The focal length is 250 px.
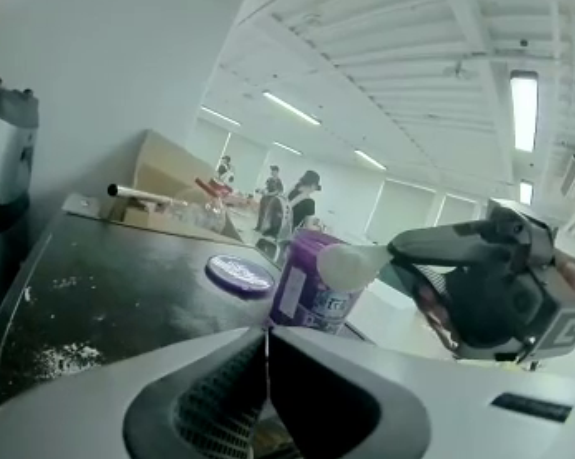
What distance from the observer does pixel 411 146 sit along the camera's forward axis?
4012 mm

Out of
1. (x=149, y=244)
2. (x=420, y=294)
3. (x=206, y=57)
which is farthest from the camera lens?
(x=206, y=57)

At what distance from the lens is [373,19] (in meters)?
1.593

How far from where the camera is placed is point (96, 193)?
1.193m

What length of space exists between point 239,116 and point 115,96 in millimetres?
4594

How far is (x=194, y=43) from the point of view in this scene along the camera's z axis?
3.976 feet

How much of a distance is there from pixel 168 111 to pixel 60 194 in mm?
792

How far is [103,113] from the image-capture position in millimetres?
1055

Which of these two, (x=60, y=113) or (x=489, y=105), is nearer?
(x=60, y=113)

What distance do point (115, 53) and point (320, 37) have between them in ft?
6.455

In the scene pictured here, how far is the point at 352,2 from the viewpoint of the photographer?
1.484m

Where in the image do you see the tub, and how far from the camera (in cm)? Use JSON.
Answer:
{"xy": [309, 282], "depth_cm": 39.6}

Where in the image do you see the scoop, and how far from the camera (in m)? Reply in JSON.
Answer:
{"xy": [352, 265], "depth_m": 0.199}

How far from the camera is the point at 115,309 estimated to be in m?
0.286

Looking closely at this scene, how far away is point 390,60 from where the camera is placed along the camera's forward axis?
208.3cm

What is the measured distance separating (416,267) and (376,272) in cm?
3.5

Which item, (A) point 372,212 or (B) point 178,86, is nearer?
(B) point 178,86

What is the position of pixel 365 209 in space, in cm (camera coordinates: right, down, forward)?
(175.5, -43.3, 553.5)

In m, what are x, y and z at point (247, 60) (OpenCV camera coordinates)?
(-0.520, -2.344, 2.988)
